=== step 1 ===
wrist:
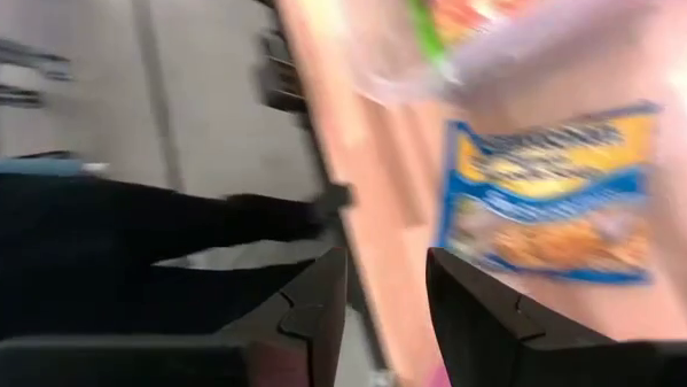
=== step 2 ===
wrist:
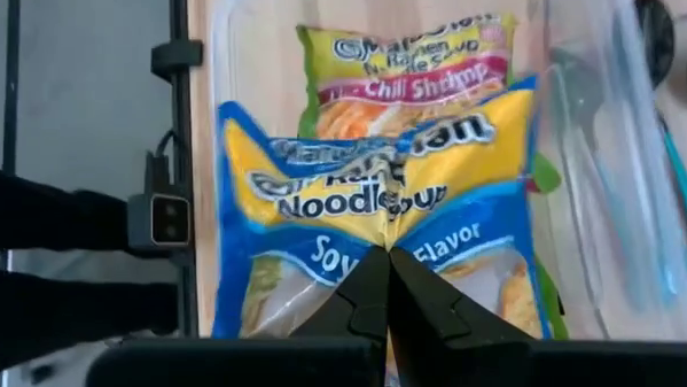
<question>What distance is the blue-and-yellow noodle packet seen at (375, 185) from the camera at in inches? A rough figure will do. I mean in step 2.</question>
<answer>4 inches</answer>
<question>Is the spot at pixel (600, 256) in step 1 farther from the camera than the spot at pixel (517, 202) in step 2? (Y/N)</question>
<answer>Y</answer>
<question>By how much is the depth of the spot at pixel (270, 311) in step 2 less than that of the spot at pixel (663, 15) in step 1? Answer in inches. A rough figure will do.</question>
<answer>5 inches</answer>
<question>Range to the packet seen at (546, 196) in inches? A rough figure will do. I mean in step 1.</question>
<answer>10 inches</answer>
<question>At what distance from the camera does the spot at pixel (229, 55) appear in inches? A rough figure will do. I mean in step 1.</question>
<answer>72 inches</answer>
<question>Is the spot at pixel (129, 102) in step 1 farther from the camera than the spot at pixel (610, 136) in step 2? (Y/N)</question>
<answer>Y</answer>
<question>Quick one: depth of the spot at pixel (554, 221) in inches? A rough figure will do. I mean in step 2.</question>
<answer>11 inches</answer>
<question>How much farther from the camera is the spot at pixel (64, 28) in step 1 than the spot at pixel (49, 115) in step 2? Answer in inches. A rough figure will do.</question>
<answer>54 inches</answer>
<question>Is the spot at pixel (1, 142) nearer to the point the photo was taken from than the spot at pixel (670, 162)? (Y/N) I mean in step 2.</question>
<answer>N</answer>
